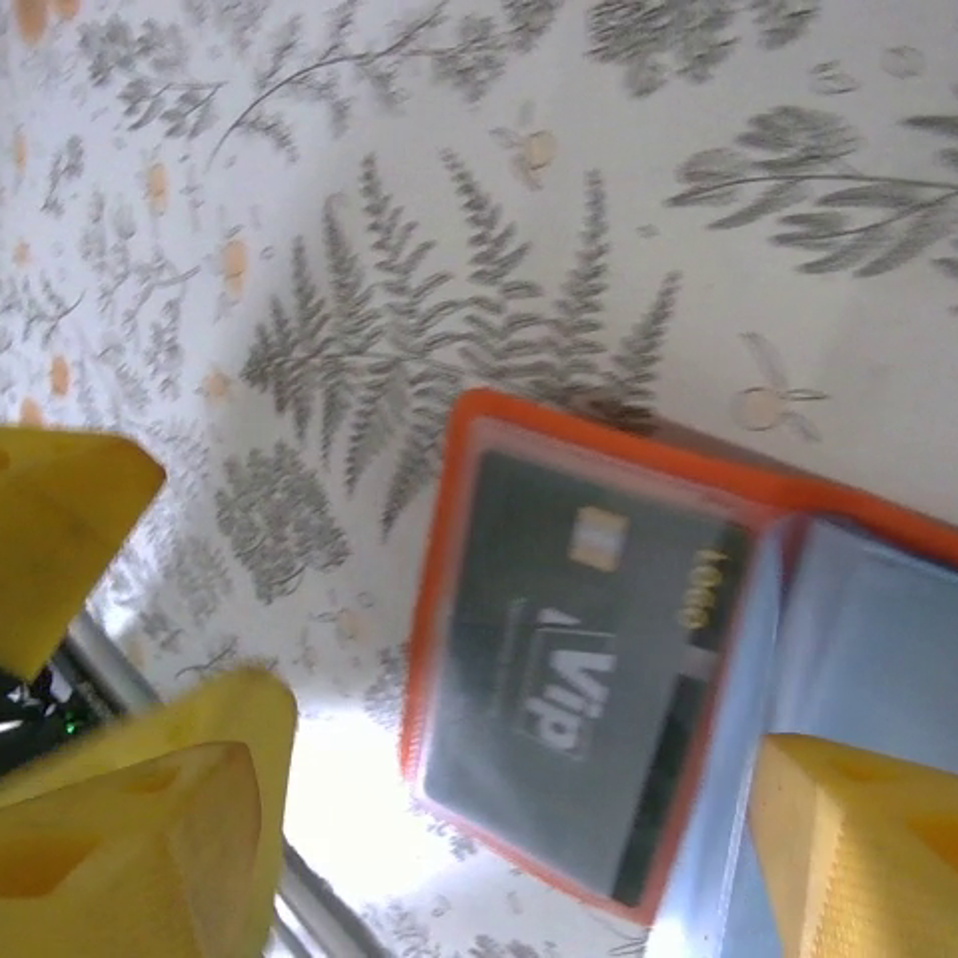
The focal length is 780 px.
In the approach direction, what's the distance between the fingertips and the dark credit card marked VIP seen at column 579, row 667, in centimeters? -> About 5.4 cm along the axis.
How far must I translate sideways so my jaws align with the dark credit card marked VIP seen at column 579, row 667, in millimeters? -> About 16 mm to the right, I think.
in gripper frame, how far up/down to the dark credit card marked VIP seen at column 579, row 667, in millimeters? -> You'd move 27 mm down.
